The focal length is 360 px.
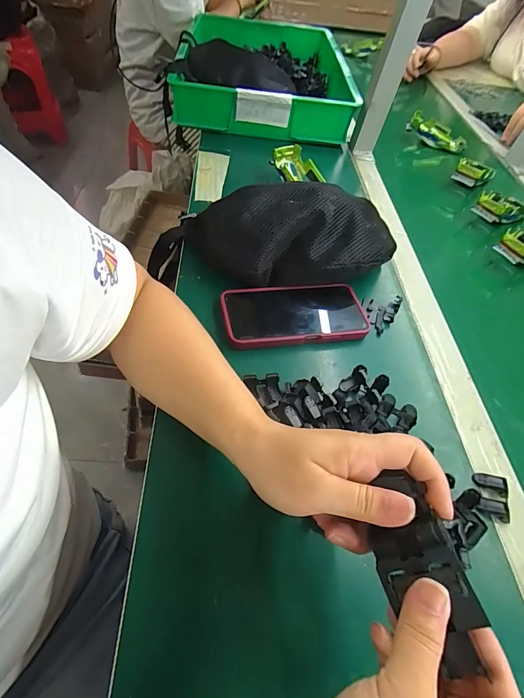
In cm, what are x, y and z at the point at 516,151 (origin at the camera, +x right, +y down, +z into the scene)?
(52.0, -41.1, 79.1)

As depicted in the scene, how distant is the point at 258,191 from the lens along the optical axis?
432 mm

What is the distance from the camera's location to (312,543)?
301 mm

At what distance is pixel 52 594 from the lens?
13.09 inches

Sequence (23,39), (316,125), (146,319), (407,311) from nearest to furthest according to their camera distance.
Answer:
(146,319)
(407,311)
(316,125)
(23,39)

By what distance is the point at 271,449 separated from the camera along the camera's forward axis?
9.39 inches

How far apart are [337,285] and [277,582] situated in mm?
325

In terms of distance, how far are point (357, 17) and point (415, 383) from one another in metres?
1.453

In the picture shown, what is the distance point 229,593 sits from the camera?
10.46 inches

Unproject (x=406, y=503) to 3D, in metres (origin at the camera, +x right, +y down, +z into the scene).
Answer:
(0.078, 0.084, 0.213)

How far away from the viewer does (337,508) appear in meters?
0.221

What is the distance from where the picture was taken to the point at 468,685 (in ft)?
0.686

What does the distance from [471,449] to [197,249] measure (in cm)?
37.1

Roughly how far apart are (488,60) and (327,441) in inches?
57.25

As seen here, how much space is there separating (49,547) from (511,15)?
5.374ft

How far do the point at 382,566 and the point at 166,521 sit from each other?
0.527ft

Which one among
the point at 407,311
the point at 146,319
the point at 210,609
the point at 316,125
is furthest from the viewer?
the point at 316,125

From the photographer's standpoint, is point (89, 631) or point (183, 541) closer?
point (183, 541)

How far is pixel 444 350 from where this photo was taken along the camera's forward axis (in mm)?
449

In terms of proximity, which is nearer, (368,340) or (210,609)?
(210,609)

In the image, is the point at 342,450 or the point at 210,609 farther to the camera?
the point at 210,609

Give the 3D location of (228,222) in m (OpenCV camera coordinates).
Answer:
(-0.043, -0.152, 0.427)

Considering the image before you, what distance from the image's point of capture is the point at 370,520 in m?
0.219
